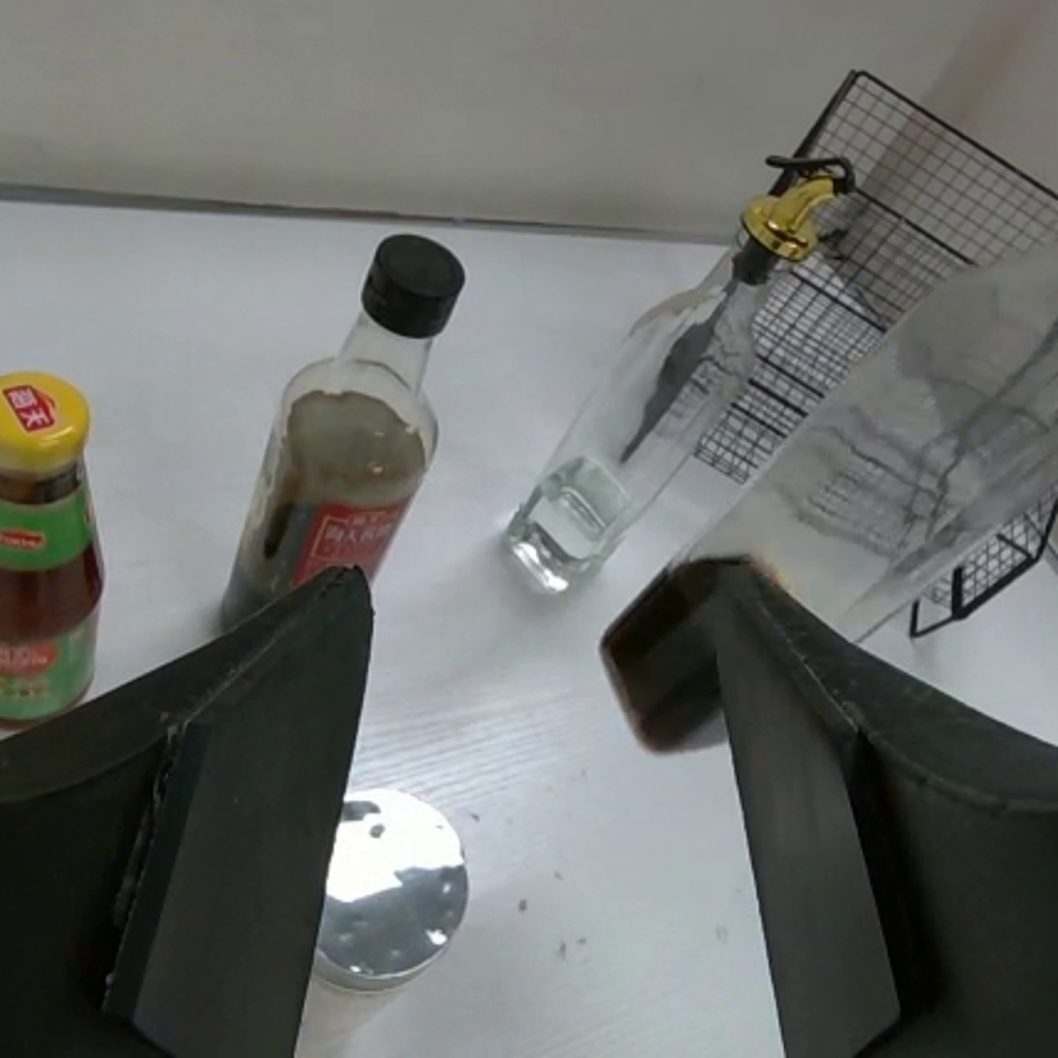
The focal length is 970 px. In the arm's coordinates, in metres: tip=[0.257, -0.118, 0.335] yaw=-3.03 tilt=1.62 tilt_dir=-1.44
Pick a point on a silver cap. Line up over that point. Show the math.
Silver cap: at (399, 871)
Where the gripper would land: (231, 1042)
Error right in the picture ≈ 0.024 m
Error up in the picture ≈ 0.020 m
Picture right, in the arm's axes = (cos(yaw), sin(yaw)) = (cos(-3.03), sin(-3.03)) = (-0.994, -0.111)
Picture up, in the arm's axes = (-sin(yaw), cos(yaw)) = (0.111, -0.994)
Move = error right * picture right + error up * picture up = 0.024 * (-0.994, -0.111) + 0.020 * (0.111, -0.994) = (-0.022, -0.023) m
Target = tip + move = (0.257, -0.118) + (-0.022, -0.023) = (0.235, -0.141) m
Distance to move = sqrt((-0.022)^2 + (-0.023)^2) = 0.032 m
Lined up to begin with (within 0.02 m)? 0.032 >= 0.02, so no
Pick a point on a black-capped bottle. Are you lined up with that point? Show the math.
Black-capped bottle: at (349, 453)
Where the gripper would land: (231, 1042)
Error right in the picture ≈ -0.017 m (measured in the arm's xy plane; from this camera angle, the point appears right of the landing spot)
Error up in the picture ≈ 0.163 m
Picture right, in the arm's axes = (cos(yaw), sin(yaw)) = (cos(-3.03), sin(-3.03)) = (-0.994, -0.111)
Picture up, in the arm's axes = (-sin(yaw), cos(yaw)) = (0.111, -0.994)
Move = error right * picture right + error up * picture up = -0.017 * (-0.994, -0.111) + 0.163 * (0.111, -0.994) = (0.035, -0.160) m
Target = tip + move = (0.257, -0.118) + (0.035, -0.160) = (0.292, -0.278) m
Distance to move = sqrt(0.035^2 + (-0.160)^2) = 0.164 m
Lined up (within 0.02 m)? 0.164 >= 0.02, so no
